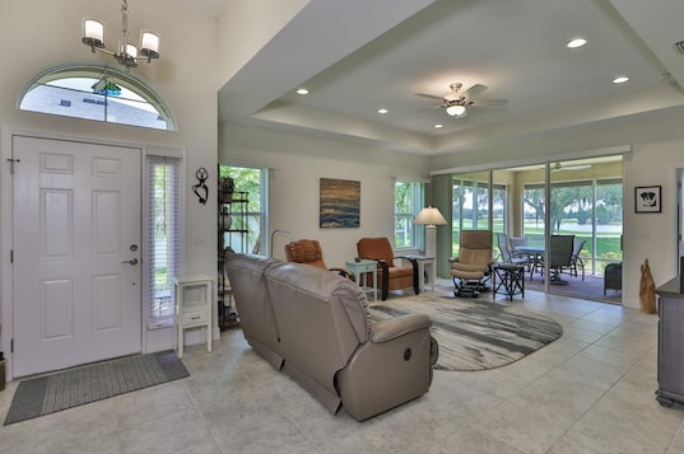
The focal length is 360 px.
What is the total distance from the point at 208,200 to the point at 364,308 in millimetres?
2596

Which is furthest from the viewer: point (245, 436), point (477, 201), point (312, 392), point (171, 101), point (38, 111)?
point (477, 201)

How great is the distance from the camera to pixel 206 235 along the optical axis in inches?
163

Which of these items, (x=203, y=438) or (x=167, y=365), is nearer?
(x=203, y=438)

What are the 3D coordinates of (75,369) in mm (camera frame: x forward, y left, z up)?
(3435, 2355, -1263)

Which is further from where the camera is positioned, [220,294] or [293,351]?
[220,294]

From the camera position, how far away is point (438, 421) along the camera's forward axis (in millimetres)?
2402

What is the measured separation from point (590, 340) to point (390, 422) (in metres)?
2.78

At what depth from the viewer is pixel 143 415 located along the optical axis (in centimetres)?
265

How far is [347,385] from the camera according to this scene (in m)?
2.34

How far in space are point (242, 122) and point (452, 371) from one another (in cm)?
435

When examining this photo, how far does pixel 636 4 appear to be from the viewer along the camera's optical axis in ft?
7.22

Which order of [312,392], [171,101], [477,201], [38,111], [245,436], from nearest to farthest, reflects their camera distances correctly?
[245,436], [312,392], [38,111], [171,101], [477,201]

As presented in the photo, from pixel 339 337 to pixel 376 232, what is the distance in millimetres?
4926

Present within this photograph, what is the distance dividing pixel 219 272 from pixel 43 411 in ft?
6.70

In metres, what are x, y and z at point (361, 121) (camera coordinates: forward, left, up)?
(6.17, -0.35, 1.83)

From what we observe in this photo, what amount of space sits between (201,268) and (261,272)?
56.6 inches

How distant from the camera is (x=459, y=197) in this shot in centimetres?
777

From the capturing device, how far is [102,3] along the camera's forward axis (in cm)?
345

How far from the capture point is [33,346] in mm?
3315

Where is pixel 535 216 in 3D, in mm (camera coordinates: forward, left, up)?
(7149, -3979, 214)

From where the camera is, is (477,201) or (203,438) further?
(477,201)

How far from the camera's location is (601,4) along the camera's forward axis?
266 cm
